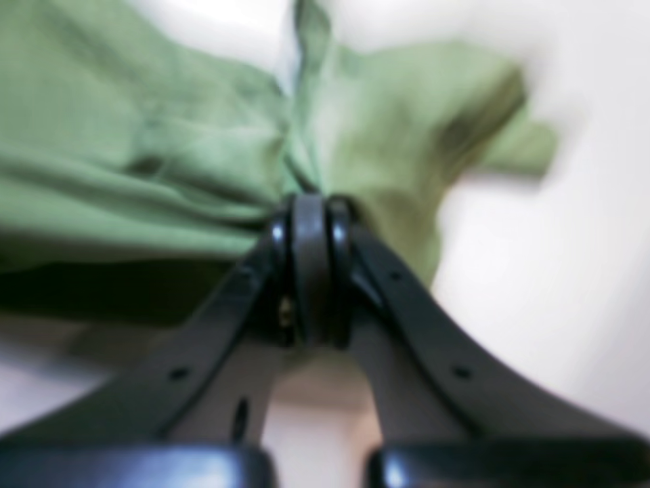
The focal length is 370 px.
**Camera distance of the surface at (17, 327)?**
It's about 19.9 cm away.

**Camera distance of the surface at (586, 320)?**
It's about 23.8 cm away.

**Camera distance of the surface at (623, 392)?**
It's about 23.5 cm away.

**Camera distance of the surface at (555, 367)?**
It's about 23.3 cm away.

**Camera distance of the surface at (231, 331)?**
It's about 6.6 cm away.

